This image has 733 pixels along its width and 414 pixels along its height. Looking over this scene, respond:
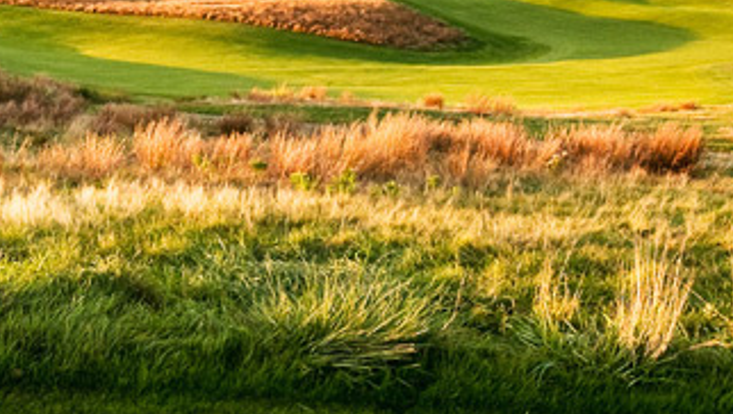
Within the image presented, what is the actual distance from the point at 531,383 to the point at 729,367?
127 cm

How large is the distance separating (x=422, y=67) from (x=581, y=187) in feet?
98.7

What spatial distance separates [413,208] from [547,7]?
5394cm

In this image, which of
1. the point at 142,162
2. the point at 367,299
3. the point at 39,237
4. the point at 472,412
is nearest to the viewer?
the point at 472,412

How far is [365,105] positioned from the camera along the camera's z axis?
2545 centimetres

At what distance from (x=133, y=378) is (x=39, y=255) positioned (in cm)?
232

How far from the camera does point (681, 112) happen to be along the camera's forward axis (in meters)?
25.8

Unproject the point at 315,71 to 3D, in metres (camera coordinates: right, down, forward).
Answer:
(-2.13, -5.63, 39.18)

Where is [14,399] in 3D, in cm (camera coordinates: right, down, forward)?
(-175, 95, 483)

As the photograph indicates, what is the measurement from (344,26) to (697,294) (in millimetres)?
43274

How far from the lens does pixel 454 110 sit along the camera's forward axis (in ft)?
81.2

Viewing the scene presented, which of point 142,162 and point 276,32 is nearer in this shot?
point 142,162

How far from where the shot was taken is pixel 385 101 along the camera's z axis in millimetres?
29394

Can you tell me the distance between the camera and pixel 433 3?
58.6m

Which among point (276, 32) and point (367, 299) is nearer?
point (367, 299)

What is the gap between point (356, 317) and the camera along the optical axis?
18.6 feet

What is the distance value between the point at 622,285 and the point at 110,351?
347 cm

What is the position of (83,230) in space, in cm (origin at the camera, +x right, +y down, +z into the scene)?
(-233, 19, 788)

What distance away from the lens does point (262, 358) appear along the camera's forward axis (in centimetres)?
535

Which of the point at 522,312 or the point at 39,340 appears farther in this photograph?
the point at 522,312

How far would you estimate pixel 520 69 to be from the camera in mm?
40608

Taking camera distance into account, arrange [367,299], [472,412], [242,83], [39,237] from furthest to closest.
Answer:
1. [242,83]
2. [39,237]
3. [367,299]
4. [472,412]

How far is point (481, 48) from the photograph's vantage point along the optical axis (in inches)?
1929
